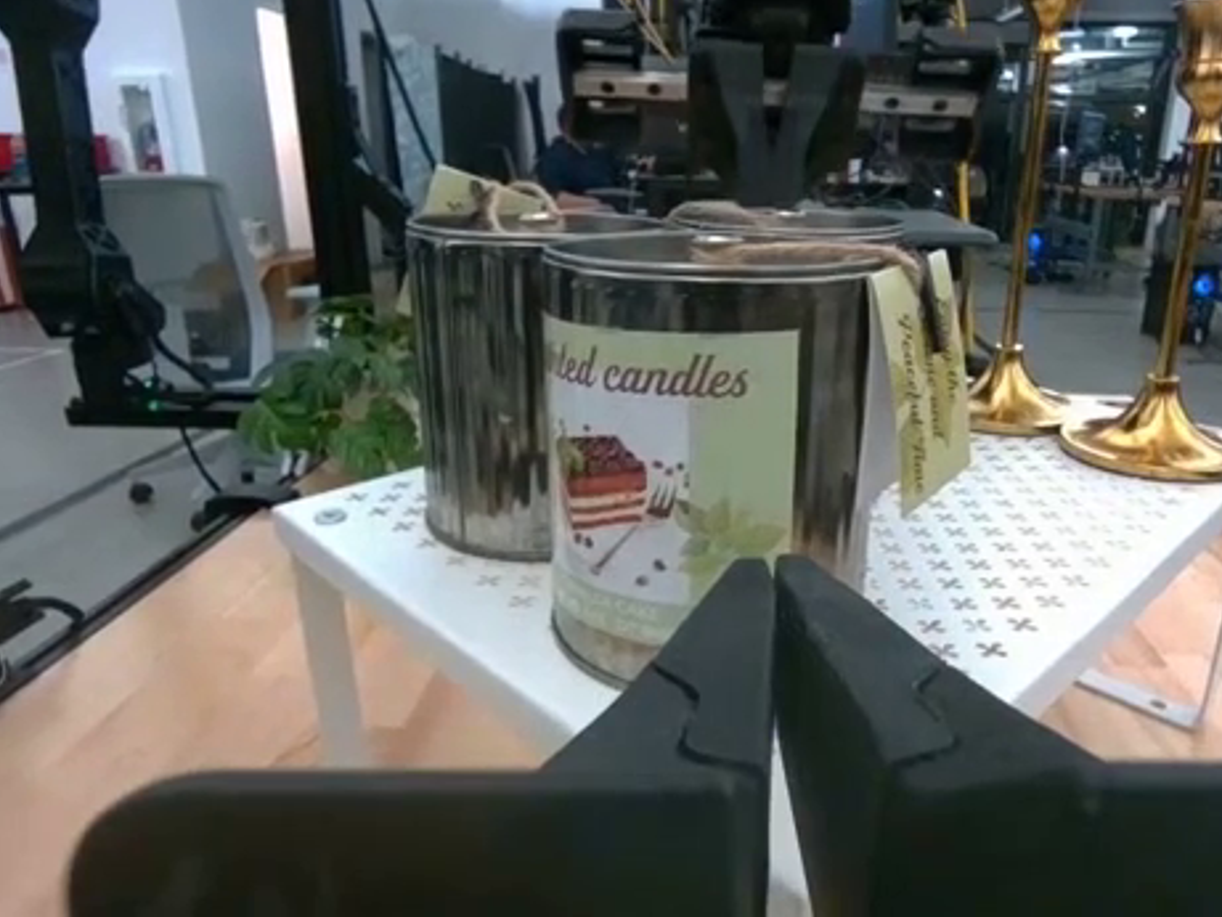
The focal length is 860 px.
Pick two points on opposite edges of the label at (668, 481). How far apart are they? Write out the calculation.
True size ≈ 5.0 cm
Endpoints: (552, 481), (793, 481)
Size in the image = 793 − 552 = 241 px
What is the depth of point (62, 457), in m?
3.012
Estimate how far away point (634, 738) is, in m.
0.062
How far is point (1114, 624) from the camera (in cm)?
21.9
